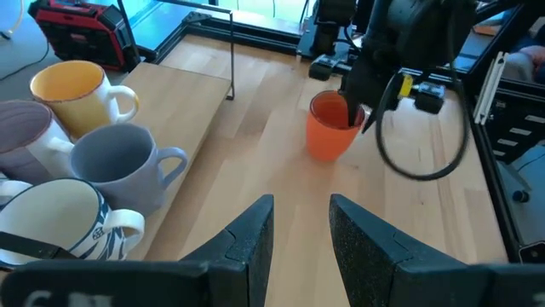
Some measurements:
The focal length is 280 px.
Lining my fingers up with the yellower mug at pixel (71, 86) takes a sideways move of 292 mm left.
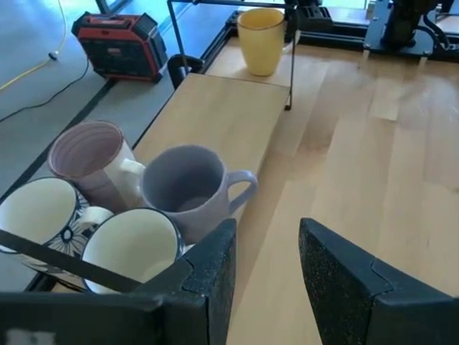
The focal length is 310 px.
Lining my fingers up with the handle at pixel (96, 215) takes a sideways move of 147 mm left.
